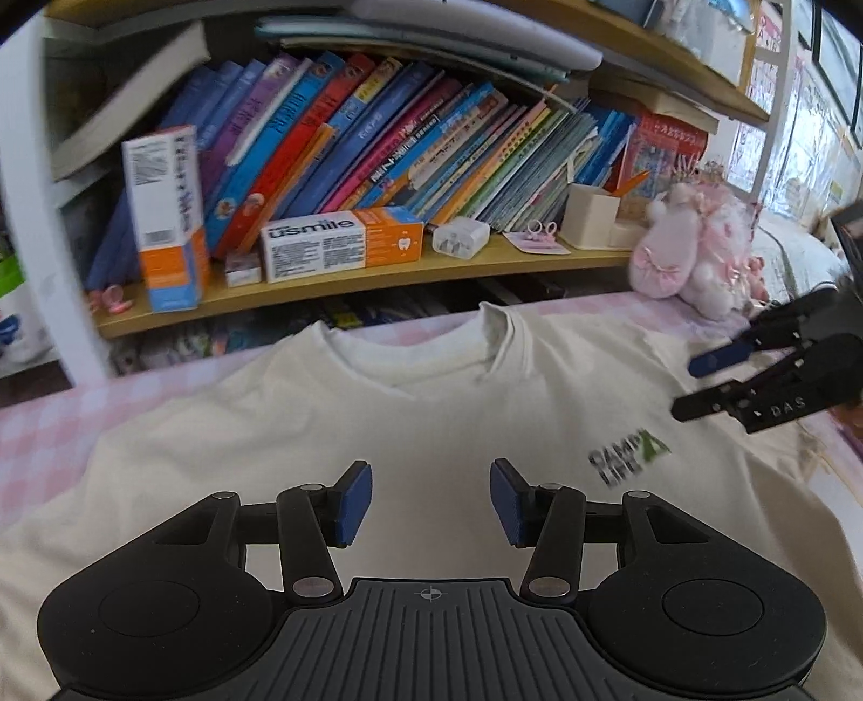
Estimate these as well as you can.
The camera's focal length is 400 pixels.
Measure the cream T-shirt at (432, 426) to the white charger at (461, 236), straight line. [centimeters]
20.3

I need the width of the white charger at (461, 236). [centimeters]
5.7

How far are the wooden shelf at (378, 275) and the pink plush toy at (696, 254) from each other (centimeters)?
39.1

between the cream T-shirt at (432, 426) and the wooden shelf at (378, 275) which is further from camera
wooden shelf

